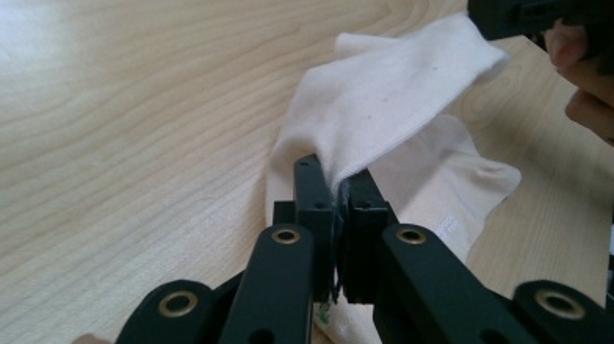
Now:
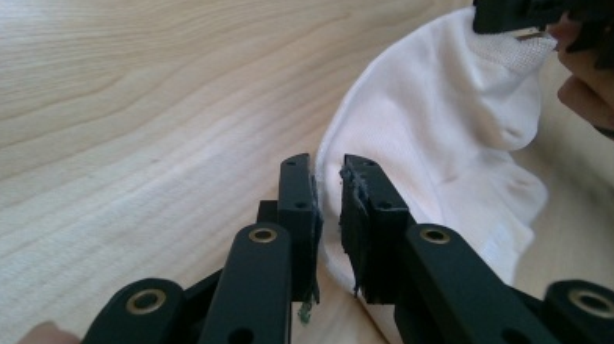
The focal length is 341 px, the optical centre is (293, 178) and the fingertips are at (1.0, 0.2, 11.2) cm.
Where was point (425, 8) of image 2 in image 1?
[381, 17]
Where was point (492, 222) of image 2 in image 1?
[442, 213]
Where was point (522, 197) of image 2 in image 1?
[487, 185]
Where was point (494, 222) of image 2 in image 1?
[444, 213]
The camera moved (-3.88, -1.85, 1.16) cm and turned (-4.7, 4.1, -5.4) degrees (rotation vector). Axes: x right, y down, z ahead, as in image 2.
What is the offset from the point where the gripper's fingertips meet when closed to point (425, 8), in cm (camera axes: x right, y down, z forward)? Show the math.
Same point in image 1: (381, 17)
Lens distortion: small
With the camera's turn undone = (381, 17) rotated by (4.7, -4.1, 5.4) degrees = (375, -7)
Parallax in x = 375 - 425 = -50 px
Pixels from centre = 375 - 293 = 82 px
Depth = (focal length * move right - pixels from centre * move ahead) / parallax = (341 * (-3.88) - 82 * 1.16) / (-50) = (-1323.08 - 95.12) / (-50) = -1418.2 / (-50) = 28.4 cm
Right of the camera ≈ 11.1 cm
Down from the camera ≈ -14.3 cm
From the fingertips = (right, down, depth) - fingertips = (11.1, -14.3, 28.4) - (1.0, 0.2, 11.2) = (10.1, -14.5, 17.2) cm
Would the fingertips close on that exact spot? no
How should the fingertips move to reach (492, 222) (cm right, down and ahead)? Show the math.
Same point in image 1: (442, 213)
Lens distortion: small
With the camera's turn undone = (442, 213) rotated by (4.7, -4.1, 5.4) degrees = (410, 197)
Parallax in x = 410 - 492 = -82 px
Pixels from centre = 410 - 293 = 117 px
Depth = (focal length * move right - pixels from centre * move ahead) / parallax = (341 * (-3.88) - 117 * 1.16) / (-82) = (-1323.08 - 135.72) / (-82) = -1458.8 / (-82) = 17.8 cm
Right of the camera = (x - centre x) * depth / focal length = (492 - 293) * 17.8 / 341 = 10.4 cm
Down from the camera = (y - centre y) * depth / focal length = (222 - 178) * 17.8 / 341 = 2.3 cm
From the fingertips = (right, down, depth) - fingertips = (10.4, 2.3, 17.8) - (1.0, 0.2, 11.2) = (9.4, 2.1, 6.6) cm
Would the fingertips close on that exact spot? no
